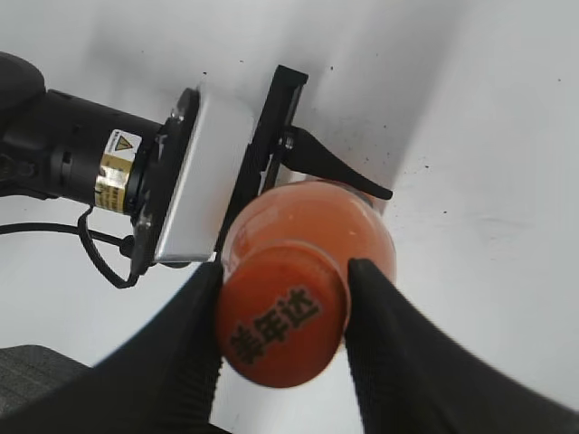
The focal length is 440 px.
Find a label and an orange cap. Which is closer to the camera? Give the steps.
Label: pixel (121, 148), depth ≈ 22.6 cm
Orange cap: pixel (284, 303), depth ≈ 9.2 cm
Depths: 9.2 < 22.6
Answer: orange cap
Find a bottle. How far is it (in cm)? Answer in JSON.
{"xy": [288, 226], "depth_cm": 12.2}
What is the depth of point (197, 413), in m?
0.09
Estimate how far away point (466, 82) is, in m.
0.30
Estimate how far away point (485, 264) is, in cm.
31.1
